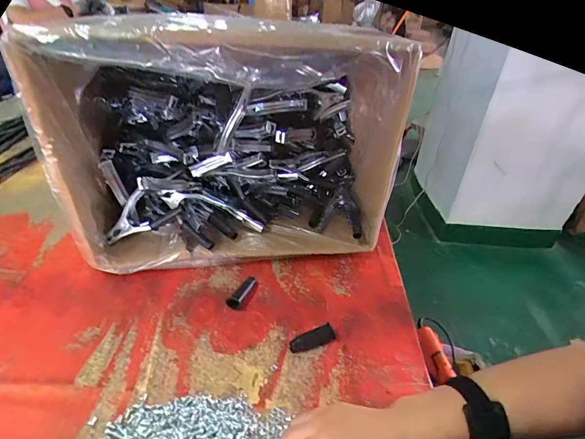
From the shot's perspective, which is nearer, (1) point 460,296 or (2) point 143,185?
(2) point 143,185

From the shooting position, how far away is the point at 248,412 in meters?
0.407

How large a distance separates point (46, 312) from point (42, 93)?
312mm

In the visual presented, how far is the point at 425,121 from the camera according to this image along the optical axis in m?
1.786

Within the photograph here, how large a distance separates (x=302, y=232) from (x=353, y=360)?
0.823ft

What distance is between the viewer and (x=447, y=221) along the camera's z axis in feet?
5.702

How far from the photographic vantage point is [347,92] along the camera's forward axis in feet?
2.243

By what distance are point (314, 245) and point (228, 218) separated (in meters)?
0.163

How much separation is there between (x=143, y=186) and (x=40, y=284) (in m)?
0.231

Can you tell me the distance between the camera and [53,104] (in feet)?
1.492

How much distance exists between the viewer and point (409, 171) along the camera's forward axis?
208.2cm

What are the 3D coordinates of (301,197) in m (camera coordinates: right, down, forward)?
(0.018, -0.045, 0.723)

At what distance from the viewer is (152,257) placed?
0.588m

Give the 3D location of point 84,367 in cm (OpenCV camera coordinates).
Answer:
(-26.5, 18.8, 44.3)

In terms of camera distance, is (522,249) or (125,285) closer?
(125,285)

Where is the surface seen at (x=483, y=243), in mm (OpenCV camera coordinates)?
(975, 122, 1822)

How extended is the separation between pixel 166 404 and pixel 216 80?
1.267 feet

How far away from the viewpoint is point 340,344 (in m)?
0.491

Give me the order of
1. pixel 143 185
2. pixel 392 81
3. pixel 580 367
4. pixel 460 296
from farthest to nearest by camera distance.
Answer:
1. pixel 460 296
2. pixel 143 185
3. pixel 392 81
4. pixel 580 367

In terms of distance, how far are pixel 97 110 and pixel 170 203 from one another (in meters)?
0.196

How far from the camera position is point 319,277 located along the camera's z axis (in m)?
0.595

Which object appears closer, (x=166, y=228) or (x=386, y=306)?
(x=386, y=306)

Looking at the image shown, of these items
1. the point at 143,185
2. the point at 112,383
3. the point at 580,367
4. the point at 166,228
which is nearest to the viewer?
the point at 580,367
